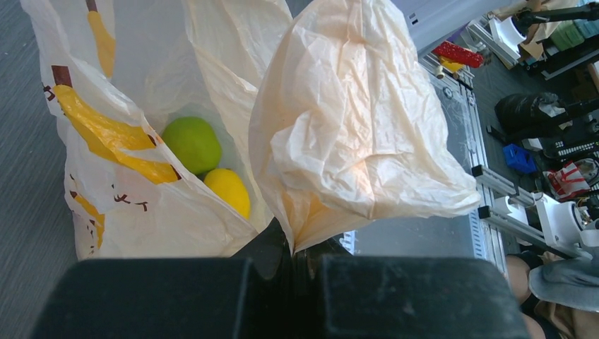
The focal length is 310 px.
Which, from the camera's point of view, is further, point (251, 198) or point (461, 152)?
point (461, 152)

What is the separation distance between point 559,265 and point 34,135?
3.971ft

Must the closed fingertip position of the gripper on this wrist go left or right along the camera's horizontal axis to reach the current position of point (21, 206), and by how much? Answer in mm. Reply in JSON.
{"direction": "left", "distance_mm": 275}

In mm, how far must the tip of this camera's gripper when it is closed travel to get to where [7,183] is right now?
327

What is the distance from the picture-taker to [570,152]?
3.19 meters

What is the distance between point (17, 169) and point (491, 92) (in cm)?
383.3

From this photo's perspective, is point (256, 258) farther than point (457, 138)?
No

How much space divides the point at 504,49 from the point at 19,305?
5.089ft

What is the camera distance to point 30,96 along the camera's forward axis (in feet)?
1.11

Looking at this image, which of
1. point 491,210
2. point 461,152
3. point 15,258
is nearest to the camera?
point 15,258

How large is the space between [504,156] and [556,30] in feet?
6.04

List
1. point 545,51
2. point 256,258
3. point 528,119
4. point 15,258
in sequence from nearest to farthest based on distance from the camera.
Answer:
point 256,258, point 15,258, point 528,119, point 545,51

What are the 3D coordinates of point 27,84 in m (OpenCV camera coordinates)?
(-0.307, -0.097, 0.342)

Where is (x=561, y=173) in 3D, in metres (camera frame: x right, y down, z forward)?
(2.720, 0.032, 3.130)

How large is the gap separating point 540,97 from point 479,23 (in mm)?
2289

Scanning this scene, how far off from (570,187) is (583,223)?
117.31 inches

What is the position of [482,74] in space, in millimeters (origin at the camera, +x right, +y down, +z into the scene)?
(1987, -1038, 3281)

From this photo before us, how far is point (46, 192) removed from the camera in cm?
31.6

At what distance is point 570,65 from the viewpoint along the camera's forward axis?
3674 mm

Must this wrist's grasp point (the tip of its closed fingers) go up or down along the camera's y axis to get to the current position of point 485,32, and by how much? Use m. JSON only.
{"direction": "up", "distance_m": 0.557}

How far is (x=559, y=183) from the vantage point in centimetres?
310.1

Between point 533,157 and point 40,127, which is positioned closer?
point 40,127

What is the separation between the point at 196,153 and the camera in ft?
1.18

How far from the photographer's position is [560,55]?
3.73 metres

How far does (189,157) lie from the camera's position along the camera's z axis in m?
0.36

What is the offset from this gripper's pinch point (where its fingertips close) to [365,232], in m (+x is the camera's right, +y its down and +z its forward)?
(0.117, 0.088, 0.376)

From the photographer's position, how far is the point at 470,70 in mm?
1023
